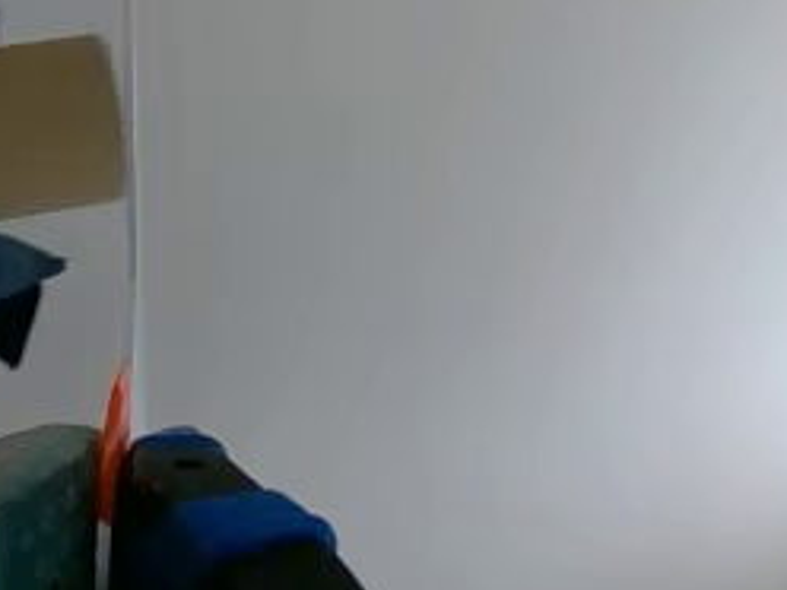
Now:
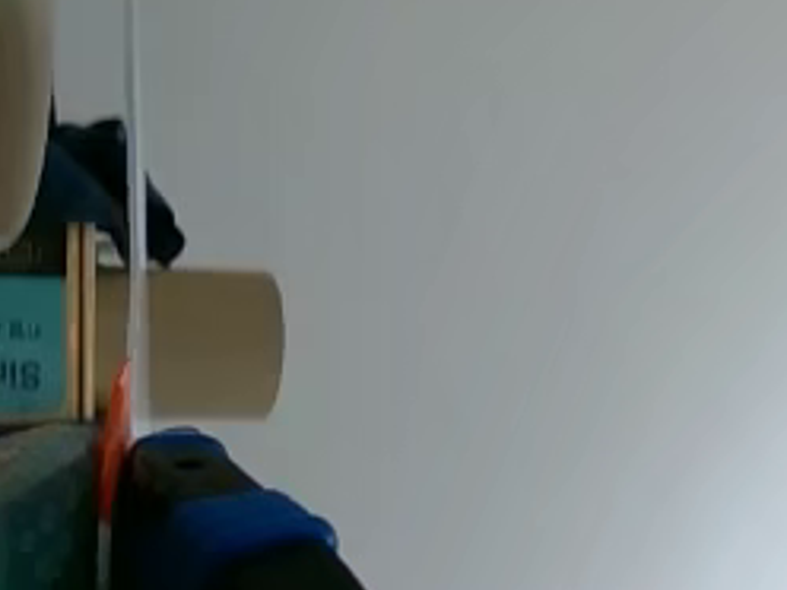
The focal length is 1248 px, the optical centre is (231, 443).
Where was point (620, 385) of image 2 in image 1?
[544, 83]
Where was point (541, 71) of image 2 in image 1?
out of view
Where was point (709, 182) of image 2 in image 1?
out of view
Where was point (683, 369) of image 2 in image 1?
[608, 54]
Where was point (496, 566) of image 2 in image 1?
[448, 293]
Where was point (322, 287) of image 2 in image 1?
[208, 32]
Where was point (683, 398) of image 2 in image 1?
[613, 85]
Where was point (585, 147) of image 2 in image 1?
out of view
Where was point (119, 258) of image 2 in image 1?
out of view
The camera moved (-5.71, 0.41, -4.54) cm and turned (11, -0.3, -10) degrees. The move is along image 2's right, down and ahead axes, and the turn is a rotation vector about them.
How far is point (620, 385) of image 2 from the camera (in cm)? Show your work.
In image 1: (544, 83)
Lens distortion: small
With the camera's turn undone = (544, 83) rotated by (-11, 0.3, 10) degrees = (577, 388)
Shift in x = 577 − 620 = -43 px
Pixels from centre = 577 − 231 = 346 px
Depth = (focal length × move right − pixels from centre × move ahead) / shift = (1248 × (-5.71) − 346 × (-4.54)) / (-43) = (-7126.08 − (-1570.84)) / (-43) = -5555.24 / (-43) = 129.2 cm
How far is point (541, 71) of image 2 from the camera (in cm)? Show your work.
In image 1: out of view, so can't triangulate
Estimated depth ≈ 103.6 cm
